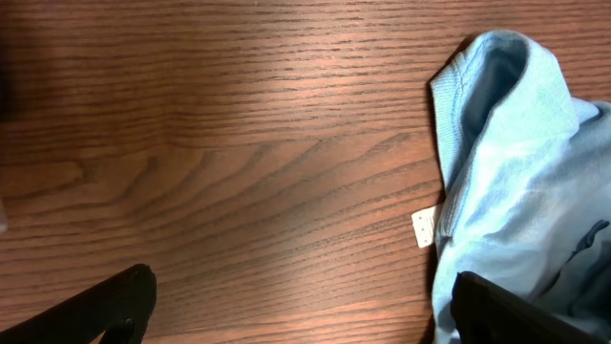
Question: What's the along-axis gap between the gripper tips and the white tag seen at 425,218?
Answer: About 10.1 cm.

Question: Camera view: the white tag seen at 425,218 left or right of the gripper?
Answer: Right.

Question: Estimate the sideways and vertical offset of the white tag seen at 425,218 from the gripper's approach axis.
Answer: Right by 7.9 cm, down by 4.5 cm.

